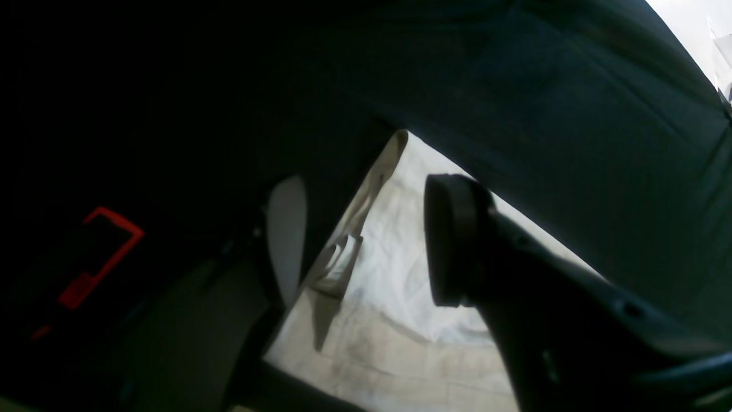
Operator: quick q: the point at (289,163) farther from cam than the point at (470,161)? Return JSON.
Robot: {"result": false}
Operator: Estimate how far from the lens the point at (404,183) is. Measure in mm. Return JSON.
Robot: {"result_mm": 245}
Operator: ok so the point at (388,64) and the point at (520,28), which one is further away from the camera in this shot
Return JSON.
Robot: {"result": "point at (520,28)"}
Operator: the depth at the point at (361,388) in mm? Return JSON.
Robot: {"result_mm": 204}
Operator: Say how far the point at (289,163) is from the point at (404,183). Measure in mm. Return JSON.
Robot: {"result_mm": 89}
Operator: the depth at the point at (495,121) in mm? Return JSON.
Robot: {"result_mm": 302}
